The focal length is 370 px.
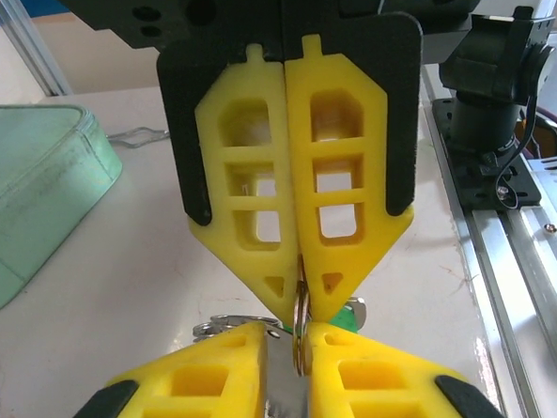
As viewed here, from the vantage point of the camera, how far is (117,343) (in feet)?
1.023

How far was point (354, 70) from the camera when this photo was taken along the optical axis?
0.071m

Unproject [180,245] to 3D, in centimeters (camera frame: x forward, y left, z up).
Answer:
(38.1, 10.0, -3.8)

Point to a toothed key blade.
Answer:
[281,402]

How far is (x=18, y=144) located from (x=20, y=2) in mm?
465

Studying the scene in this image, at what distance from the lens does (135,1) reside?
8.0 centimetres

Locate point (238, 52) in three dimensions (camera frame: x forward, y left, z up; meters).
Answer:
(0.073, 0.008, 0.032)

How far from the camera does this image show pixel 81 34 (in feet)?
2.341

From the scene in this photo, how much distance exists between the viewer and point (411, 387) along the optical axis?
6.2 cm

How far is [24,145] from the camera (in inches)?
15.88

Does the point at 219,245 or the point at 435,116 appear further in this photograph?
the point at 435,116

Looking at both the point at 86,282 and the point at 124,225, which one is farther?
the point at 124,225

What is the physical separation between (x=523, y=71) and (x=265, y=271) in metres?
0.329

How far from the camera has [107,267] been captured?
0.375 m

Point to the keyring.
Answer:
[301, 349]

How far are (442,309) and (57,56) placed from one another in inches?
33.41

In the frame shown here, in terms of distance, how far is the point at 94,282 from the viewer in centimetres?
36.4

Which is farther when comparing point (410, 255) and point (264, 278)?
point (410, 255)

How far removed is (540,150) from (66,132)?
527 millimetres
